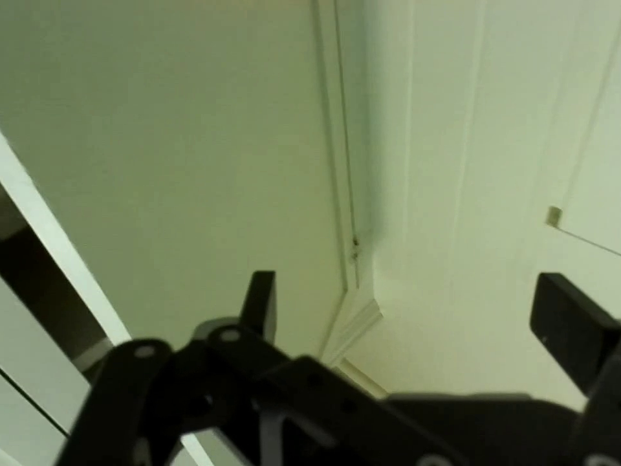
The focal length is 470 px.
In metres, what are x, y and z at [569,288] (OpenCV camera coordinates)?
(0.076, 0.016, 0.140)

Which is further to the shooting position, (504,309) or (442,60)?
(504,309)

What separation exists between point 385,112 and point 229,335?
0.535 meters

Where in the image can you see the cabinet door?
(174, 167)

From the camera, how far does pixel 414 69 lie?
53.5cm

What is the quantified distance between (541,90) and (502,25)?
0.069 metres

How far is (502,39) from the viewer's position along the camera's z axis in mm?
440

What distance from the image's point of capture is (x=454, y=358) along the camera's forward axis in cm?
77.5

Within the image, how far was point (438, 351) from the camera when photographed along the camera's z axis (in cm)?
80.0

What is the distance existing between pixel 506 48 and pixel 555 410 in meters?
0.428

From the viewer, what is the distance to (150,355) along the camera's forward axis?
10.5cm

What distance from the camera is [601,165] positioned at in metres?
0.432

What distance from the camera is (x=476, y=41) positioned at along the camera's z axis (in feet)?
1.513

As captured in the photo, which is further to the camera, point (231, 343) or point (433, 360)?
point (433, 360)

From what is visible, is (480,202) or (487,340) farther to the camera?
(487,340)

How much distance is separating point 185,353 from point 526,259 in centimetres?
52.4

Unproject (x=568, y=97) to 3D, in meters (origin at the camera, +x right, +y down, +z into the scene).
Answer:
(0.230, -0.121, 0.424)

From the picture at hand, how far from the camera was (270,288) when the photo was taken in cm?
14.1
